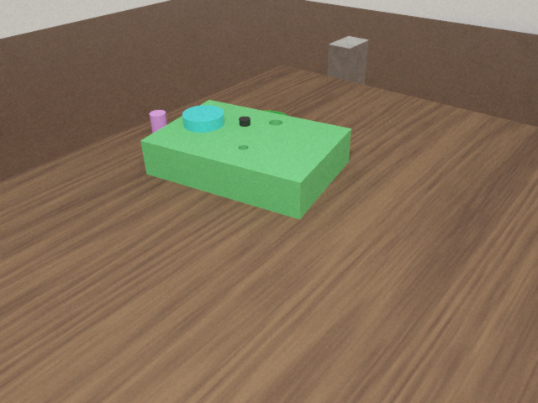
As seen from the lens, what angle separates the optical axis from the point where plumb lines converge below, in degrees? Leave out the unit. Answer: 57
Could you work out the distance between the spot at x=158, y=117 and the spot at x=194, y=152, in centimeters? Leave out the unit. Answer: 15
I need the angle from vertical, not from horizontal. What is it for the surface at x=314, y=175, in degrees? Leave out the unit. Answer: 1
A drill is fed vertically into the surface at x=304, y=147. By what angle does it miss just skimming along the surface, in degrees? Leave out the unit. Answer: 90
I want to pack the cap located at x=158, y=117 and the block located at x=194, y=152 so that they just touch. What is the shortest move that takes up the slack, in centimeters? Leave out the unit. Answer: 5
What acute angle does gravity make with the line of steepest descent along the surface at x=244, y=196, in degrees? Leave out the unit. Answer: 0
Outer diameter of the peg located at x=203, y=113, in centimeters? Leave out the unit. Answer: 5
